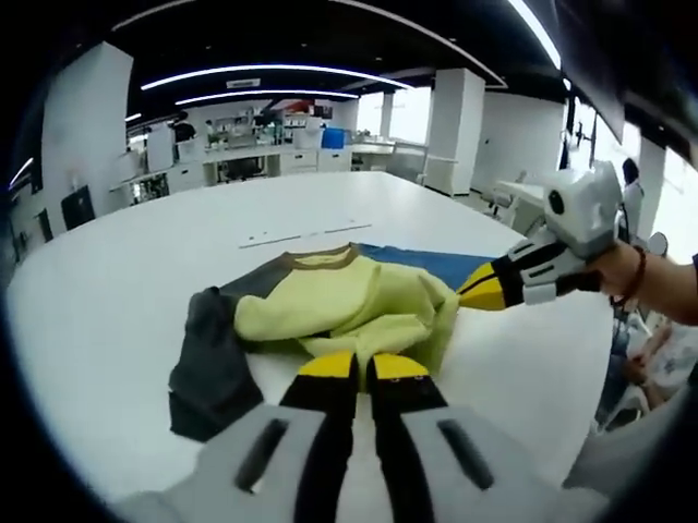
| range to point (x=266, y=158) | 98.8 in |
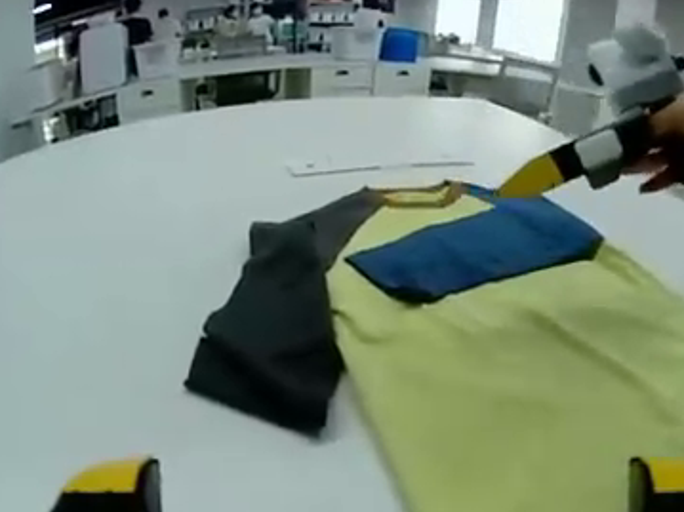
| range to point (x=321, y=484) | 7.6 in |
